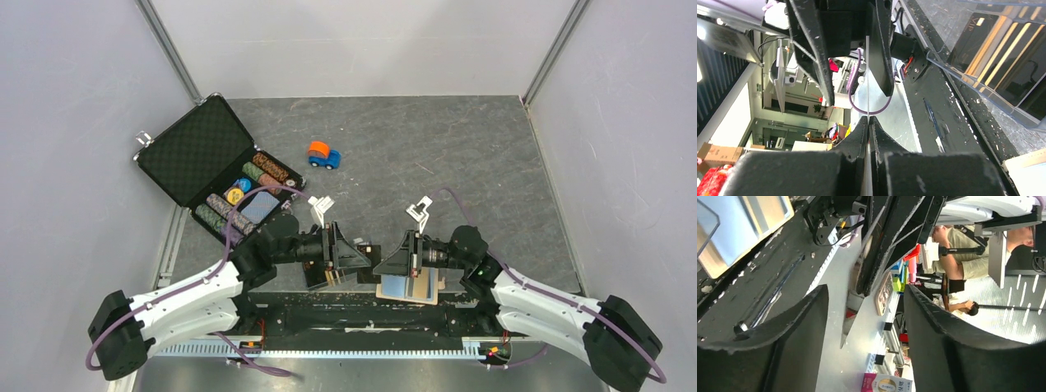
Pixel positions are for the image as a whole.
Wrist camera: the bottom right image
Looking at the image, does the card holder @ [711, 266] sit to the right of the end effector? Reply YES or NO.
NO
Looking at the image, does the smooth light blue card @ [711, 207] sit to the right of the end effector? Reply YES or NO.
NO
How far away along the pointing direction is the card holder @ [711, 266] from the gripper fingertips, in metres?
roughly 0.072 metres
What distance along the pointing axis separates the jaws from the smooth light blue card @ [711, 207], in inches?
roughly 4.6 inches
